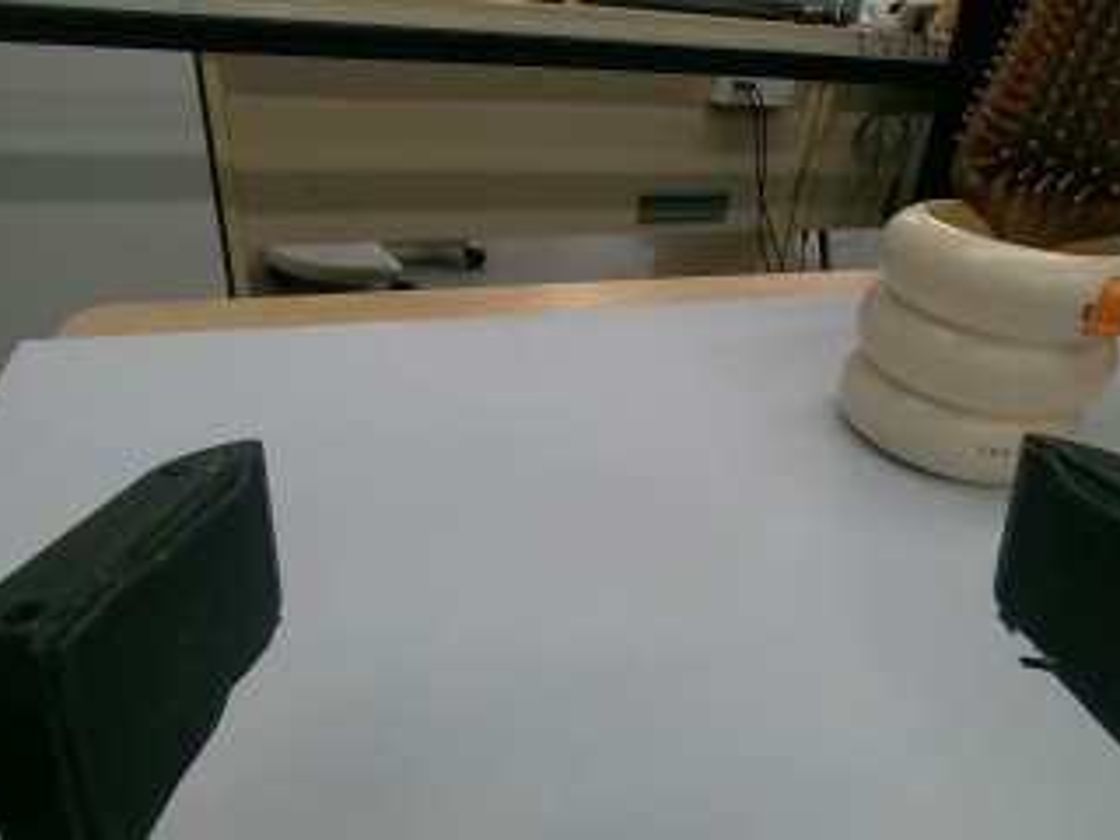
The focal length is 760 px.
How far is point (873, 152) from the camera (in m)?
1.669
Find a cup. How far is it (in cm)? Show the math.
Location: (992, 358)
Edges: (959, 477), (1023, 245)
Size in pixels = √((1023 − 959)² + (477 − 245)²) = 241 px
Physical size ≈ 9.5 cm
Distance = focal length × physical size ÷ size in pixels = 760 × 9.5 ÷ 241 = 30.0 cm
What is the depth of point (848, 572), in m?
0.263
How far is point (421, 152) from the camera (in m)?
1.375
